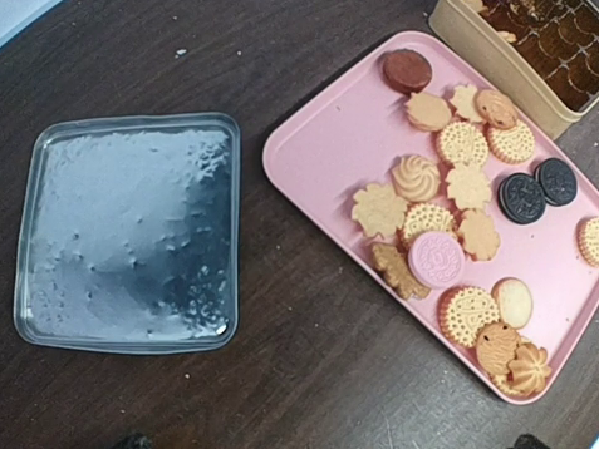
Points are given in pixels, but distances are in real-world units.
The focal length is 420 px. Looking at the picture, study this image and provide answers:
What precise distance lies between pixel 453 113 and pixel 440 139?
3.7cm

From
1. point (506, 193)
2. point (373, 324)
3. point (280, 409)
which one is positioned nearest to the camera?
point (280, 409)

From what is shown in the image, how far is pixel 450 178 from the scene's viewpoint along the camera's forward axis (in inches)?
12.73

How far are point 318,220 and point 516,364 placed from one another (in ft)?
0.62

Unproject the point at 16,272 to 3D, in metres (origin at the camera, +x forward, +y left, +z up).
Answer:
(0.289, 0.229, -0.036)

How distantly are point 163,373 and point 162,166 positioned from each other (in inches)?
6.32

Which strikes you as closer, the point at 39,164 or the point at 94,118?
the point at 39,164

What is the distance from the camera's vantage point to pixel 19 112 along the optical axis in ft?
1.12

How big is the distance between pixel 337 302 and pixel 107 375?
0.603ft

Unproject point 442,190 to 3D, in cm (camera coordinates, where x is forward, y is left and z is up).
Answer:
(33.5, -11.8, 2.9)

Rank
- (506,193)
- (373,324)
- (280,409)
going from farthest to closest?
(506,193) → (373,324) → (280,409)

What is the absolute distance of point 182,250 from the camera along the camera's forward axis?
31.0 centimetres

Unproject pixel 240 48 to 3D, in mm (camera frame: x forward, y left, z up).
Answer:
(369, 56, 164)

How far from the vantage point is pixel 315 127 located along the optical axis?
0.35m

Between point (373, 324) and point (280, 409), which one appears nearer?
point (280, 409)

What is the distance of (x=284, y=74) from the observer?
0.36 meters

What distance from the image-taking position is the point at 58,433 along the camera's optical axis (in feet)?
0.87

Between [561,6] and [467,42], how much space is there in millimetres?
137

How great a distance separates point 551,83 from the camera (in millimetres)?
328

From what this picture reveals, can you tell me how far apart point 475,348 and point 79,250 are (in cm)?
31.8

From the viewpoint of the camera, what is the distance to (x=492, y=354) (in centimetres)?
28.5

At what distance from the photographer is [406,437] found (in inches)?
11.13

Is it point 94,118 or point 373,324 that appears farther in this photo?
point 94,118
